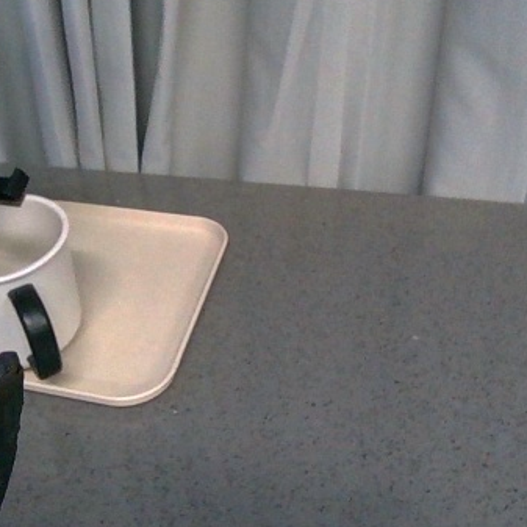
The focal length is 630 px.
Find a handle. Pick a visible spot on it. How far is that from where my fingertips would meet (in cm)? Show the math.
Where the fingertips would meet: pixel (279, 374), depth ≈ 10.0 cm
Handle: pixel (27, 301), depth ≈ 37.6 cm
Forward = object depth - fingertip depth = 37.6 - 10.0 = 27.6 cm
Right of the fingertips ≈ -13.1 cm
Down from the fingertips ≈ 1.8 cm
Distance = √(forward² + right² + down²) = √(27.6² + (-13.1)² + 1.8²) = 30.6 cm
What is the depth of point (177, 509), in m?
0.34
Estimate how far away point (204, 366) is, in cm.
43.3
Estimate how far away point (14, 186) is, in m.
0.39
